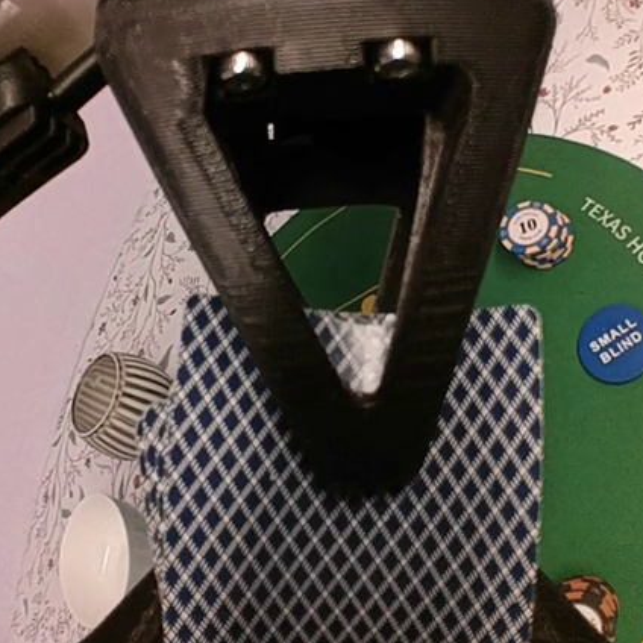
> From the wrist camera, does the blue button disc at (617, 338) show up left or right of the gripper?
Right
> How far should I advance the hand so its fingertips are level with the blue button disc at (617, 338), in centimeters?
17.7 centimeters
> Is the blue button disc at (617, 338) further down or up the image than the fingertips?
Up
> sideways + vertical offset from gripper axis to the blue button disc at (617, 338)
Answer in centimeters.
15.7 centimeters to the right / 4.6 centimeters down
